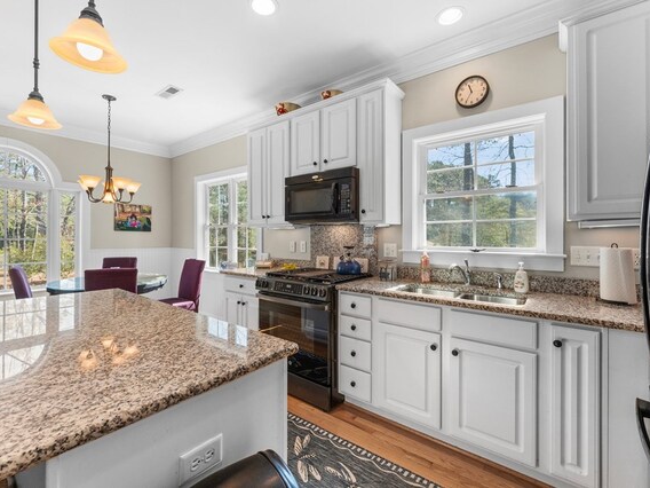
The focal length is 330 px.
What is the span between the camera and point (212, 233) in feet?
15.9

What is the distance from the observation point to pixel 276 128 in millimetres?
3342

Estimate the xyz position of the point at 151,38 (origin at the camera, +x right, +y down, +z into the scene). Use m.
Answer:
(-1.29, -1.53, 2.48)

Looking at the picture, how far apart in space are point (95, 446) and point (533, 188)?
8.62 ft

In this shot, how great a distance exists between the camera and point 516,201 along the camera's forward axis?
2.41 meters

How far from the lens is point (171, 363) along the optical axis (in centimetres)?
88

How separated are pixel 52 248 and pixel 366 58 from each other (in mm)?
4385

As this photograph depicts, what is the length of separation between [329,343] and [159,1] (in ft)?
8.32

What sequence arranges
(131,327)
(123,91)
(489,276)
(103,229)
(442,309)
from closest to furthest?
(131,327) → (442,309) → (489,276) → (123,91) → (103,229)

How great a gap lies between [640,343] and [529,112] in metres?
1.52

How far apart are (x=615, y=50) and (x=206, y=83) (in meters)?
3.07

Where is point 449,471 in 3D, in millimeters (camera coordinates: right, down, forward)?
(690, 1262, 1857)

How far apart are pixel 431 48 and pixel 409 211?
49.5 inches

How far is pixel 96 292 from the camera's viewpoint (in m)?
1.93

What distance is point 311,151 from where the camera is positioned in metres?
3.05

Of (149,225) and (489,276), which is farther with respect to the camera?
(149,225)

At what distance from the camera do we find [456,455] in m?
1.99

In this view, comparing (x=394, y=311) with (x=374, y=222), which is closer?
(x=394, y=311)

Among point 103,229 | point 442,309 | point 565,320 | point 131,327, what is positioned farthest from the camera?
point 103,229

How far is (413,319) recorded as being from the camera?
84.0 inches

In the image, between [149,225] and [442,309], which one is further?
[149,225]

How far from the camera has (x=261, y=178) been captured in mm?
3510

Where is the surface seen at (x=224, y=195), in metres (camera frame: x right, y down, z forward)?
(-1.41, -0.68, 4.69)
